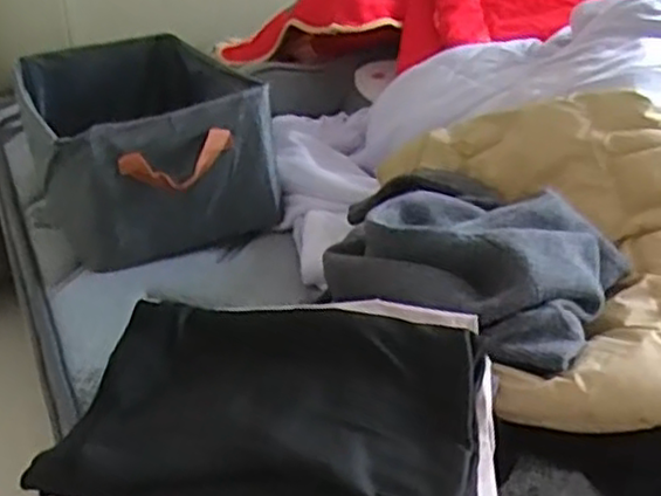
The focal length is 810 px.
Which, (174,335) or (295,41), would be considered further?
(295,41)

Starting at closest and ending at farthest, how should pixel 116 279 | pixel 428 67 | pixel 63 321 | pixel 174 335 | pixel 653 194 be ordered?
1. pixel 174 335
2. pixel 653 194
3. pixel 63 321
4. pixel 116 279
5. pixel 428 67

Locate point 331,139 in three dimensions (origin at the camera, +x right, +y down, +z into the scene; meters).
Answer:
(0.002, -0.170, 1.279)

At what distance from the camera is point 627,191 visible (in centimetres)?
85.4

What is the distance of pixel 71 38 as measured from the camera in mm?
1784

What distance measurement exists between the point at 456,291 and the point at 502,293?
36mm

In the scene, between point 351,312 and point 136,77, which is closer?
point 351,312

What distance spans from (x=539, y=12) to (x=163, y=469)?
1027 mm

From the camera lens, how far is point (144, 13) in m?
1.91

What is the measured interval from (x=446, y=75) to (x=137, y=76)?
0.56 meters

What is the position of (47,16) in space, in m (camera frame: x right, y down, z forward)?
(-0.622, -0.508, 1.759)

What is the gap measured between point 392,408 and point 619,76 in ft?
2.08

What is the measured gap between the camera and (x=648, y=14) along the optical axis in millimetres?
1080

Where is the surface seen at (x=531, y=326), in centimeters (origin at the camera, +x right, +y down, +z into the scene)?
(16.1, 6.3, 65.8)

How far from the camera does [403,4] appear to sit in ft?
4.24

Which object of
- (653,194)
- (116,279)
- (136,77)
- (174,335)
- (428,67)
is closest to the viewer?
(174,335)

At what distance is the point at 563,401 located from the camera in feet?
2.06

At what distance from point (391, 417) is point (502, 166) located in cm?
44.5

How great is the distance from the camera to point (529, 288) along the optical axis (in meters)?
0.66

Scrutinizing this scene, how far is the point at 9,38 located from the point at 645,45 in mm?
1312

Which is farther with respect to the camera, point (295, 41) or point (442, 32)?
point (295, 41)

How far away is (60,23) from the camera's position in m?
1.77

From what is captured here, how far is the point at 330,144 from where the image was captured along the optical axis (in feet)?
4.19
